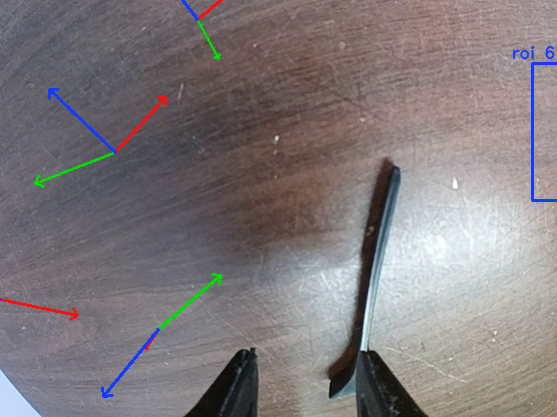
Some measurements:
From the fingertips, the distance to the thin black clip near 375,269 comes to 4.9 cm.
